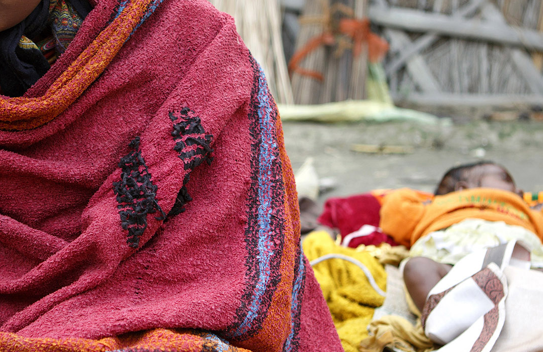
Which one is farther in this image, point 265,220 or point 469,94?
point 469,94

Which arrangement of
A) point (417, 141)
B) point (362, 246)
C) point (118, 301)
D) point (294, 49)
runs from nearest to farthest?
point (118, 301), point (362, 246), point (417, 141), point (294, 49)

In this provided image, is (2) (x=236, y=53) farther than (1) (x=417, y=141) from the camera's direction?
No

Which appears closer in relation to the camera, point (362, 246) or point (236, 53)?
point (236, 53)

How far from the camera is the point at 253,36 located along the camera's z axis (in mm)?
5761

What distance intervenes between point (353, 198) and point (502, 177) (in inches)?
21.8

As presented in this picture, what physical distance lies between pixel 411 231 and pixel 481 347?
0.96 meters

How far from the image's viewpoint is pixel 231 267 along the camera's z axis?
1.51 metres

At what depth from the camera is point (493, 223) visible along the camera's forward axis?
2793mm

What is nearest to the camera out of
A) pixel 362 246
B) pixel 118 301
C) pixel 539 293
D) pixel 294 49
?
pixel 118 301

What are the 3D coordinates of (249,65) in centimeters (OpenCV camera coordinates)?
(-5, -22, 167)

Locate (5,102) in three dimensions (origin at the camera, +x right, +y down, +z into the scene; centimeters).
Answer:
(-50, -14, 151)

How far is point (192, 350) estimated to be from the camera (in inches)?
53.3

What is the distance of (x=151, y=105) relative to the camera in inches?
63.3

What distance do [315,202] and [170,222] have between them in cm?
210

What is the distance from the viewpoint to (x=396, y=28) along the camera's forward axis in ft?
19.3

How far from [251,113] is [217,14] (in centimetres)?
23

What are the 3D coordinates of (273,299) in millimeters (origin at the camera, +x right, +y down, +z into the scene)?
(1, 221, 1522)

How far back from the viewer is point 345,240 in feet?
10.3

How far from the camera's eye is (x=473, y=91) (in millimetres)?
5995

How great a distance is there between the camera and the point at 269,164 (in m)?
1.62

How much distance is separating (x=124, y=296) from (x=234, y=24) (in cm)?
59

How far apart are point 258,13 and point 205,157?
4355 millimetres
